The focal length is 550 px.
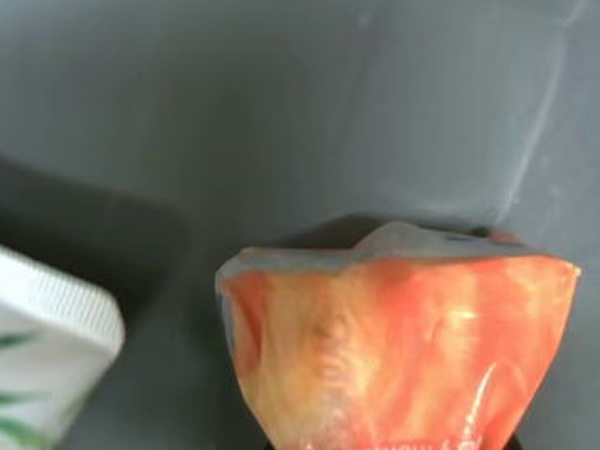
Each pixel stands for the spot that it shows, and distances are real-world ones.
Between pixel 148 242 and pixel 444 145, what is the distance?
0.185ft

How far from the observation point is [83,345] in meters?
0.09

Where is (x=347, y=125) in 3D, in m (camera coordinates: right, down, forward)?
(0.009, -0.018, 0.098)

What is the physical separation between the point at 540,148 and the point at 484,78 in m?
0.02

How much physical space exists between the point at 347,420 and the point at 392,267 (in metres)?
0.02

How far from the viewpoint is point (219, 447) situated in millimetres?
103

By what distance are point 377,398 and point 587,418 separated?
0.06 m

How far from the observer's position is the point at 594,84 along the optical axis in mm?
91

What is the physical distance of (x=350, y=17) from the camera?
0.10m

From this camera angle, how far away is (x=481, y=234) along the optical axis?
3.74 inches

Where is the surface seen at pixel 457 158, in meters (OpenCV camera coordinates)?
(0.028, -0.012, 0.096)

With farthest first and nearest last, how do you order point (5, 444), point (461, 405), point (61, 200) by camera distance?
point (61, 200) > point (5, 444) > point (461, 405)

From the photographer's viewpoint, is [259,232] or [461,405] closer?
[461,405]

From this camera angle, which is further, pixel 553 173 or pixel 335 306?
pixel 553 173

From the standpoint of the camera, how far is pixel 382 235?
0.09m

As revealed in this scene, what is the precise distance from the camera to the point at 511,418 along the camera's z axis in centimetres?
6.5

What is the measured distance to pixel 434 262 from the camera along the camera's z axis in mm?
70

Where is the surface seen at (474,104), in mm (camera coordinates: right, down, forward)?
(31, -22, 95)

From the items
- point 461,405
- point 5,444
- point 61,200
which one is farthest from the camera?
point 61,200

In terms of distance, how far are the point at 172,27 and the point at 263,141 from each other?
2.6 centimetres

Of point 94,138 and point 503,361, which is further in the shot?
point 94,138

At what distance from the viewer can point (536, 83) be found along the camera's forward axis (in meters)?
0.09

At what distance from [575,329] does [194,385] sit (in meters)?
0.07
